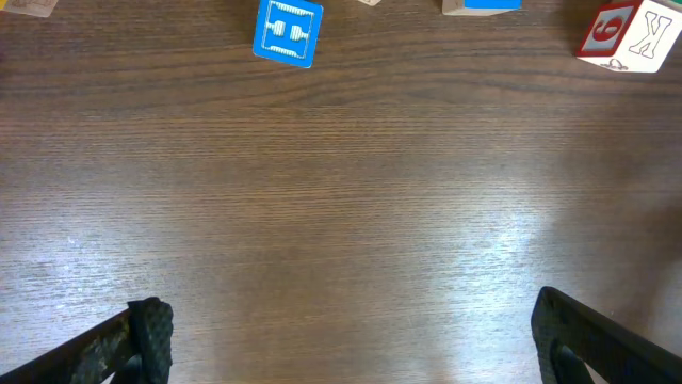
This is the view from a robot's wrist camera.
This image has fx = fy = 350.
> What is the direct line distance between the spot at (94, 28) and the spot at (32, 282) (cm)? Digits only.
18.0
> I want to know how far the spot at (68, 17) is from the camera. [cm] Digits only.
18.6
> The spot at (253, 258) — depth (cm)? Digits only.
24.8
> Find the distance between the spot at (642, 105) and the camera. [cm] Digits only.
23.1
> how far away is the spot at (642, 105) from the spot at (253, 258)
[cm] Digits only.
28.7
